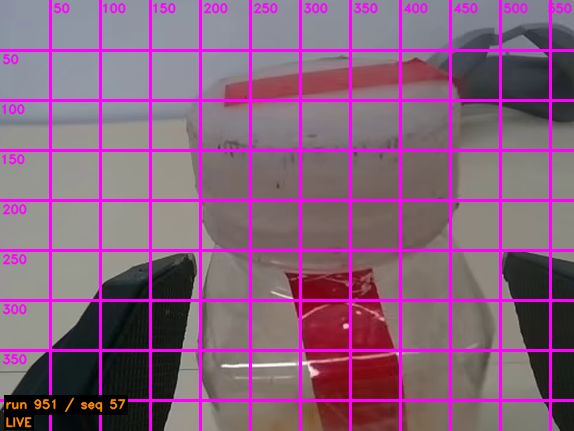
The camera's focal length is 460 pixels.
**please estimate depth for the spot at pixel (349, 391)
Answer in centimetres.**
approximately 8.1cm

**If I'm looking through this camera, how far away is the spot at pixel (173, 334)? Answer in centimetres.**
approximately 8.5cm

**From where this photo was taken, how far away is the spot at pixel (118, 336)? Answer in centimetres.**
approximately 6.5cm

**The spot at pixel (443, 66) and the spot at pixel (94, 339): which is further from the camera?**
the spot at pixel (443, 66)

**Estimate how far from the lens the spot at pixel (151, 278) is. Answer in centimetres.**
approximately 7.9cm

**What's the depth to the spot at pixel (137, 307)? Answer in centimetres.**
approximately 7.1cm

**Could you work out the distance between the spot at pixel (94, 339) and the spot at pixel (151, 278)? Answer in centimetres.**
approximately 1.7cm

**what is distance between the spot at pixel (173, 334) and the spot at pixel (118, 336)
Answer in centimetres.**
approximately 2.1cm

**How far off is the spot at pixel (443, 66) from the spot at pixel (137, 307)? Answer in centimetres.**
approximately 40.3cm

